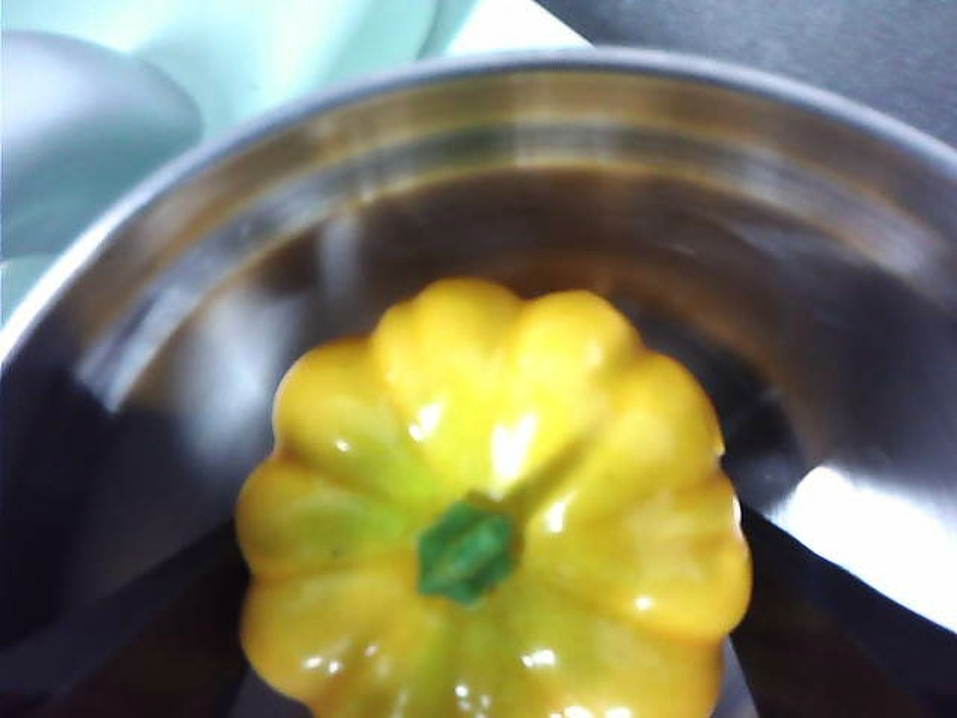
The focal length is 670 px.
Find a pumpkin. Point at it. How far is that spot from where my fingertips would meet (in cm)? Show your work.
Where the fingertips would meet: pixel (495, 519), depth ~ 12.3 cm
Pumpkin: pixel (494, 524), depth ~ 8.2 cm
Ahead = object depth - fingertip depth = 8.2 - 12.3 = -4.1 cm
Right of the fingertips ~ 0.0 cm
Down from the fingertips ~ -0.9 cm
Total distance = sqrt(ahead**2 + right**2 + down**2) = sqrt((-4.1)**2 + 0.0**2 + (-0.9)**2) = 4.2 cm
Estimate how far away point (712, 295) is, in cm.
13.9
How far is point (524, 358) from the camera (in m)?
0.090
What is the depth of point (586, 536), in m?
0.085
